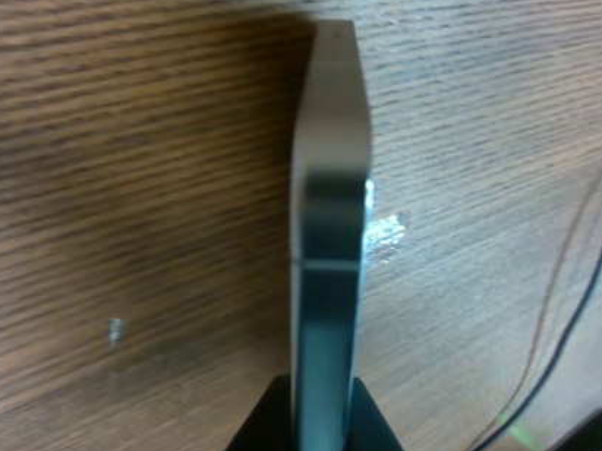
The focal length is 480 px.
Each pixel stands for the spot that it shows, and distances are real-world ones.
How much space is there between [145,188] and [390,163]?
0.067 m

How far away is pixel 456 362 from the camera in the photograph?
0.724ft

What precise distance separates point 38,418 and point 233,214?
6.7 cm

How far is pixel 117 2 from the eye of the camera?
0.081m

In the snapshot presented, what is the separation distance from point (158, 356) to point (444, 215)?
0.100 m

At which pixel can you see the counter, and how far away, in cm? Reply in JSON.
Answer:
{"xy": [71, 188], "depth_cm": 9.2}

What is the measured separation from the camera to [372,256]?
15.0cm

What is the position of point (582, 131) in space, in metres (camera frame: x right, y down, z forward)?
(0.110, -0.037, 0.181)

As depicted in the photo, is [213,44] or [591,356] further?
[591,356]

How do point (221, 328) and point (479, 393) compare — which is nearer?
point (221, 328)

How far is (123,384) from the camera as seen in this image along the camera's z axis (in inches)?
4.79

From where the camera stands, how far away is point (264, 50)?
99 millimetres

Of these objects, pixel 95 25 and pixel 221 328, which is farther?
pixel 221 328

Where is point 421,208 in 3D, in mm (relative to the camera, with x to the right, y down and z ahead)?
(39, -5, 151)

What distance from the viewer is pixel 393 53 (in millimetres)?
116

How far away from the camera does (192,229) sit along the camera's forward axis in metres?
0.110

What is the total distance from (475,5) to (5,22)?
106 millimetres

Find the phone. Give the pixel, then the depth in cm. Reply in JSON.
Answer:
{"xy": [331, 218], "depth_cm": 5.4}

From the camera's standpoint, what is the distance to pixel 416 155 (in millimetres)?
138
